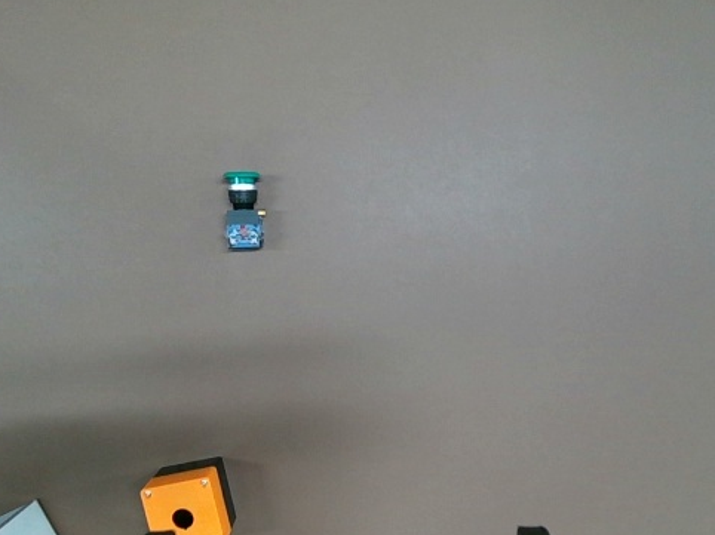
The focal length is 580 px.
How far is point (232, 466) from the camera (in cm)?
65.2
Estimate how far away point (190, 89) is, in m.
0.59
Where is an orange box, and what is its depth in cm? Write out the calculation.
Position in the image: (186, 498)
Endpoints: (146, 516), (232, 499)
Apparent span = √((232 - 146)² + (516 - 499)²) = 88 px
Real span ≈ 8.8 cm
Distance = focal length · real span / apparent span = 580 · 8.8 / 88 = 58.0 cm
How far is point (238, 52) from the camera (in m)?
0.59
